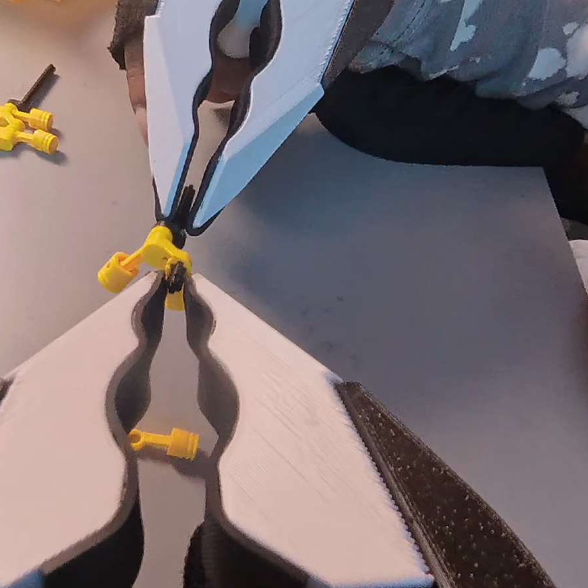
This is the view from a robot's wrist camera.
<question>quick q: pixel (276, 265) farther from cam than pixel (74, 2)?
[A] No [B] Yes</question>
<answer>A</answer>
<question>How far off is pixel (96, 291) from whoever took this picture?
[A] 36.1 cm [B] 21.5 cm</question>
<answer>B</answer>
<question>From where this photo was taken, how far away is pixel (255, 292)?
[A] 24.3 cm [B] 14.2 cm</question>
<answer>A</answer>
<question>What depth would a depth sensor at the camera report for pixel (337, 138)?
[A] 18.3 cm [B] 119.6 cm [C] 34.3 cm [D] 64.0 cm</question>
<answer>C</answer>
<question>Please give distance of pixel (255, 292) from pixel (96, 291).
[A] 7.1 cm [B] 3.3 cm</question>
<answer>A</answer>
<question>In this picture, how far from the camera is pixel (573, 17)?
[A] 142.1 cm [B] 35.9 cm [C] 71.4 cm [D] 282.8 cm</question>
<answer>B</answer>
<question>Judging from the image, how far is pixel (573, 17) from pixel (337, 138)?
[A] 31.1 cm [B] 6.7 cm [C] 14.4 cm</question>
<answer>C</answer>
